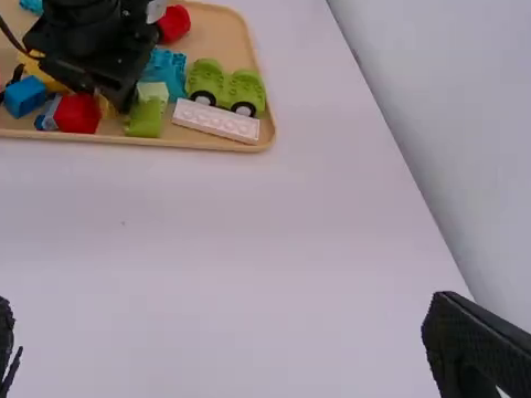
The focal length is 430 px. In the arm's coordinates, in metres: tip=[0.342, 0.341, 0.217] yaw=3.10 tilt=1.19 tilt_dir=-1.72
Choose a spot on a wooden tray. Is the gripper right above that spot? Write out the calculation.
Wooden tray: at (184, 136)
Spot straight below the gripper: below the image
Offset right in the image ≈ 0.025 m
Offset up in the image ≈ 0.290 m
Image right, in the arm's axes = (cos(yaw), sin(yaw)) = (cos(3.10), sin(3.10)) = (-0.999, 0.042)
Image up, in the arm's axes = (-sin(yaw), cos(yaw)) = (-0.042, -0.999)
Move = offset right × image right + offset up × image up = 0.025 × (-0.999, 0.042) + 0.290 × (-0.042, -0.999) = (-0.037, -0.289) m
Target = tip + move = (0.342, 0.341) + (-0.037, -0.289) = (0.305, 0.052) m
Length of the move = √((-0.037)² + (-0.289)²) = 0.291 m
Lined up (within 0.02 m)? 0.291 ≥ 0.02, so no
